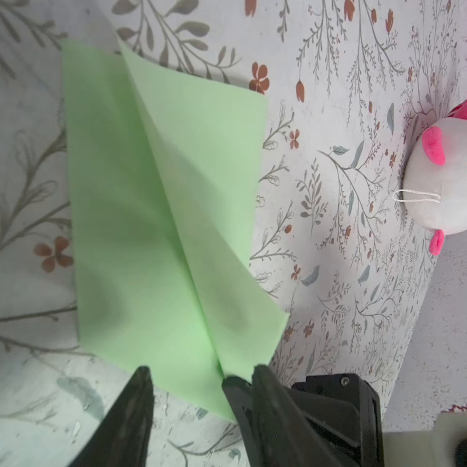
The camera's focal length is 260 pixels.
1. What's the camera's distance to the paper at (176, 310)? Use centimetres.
About 13.2 centimetres
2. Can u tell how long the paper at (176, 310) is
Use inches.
About 6.2 inches
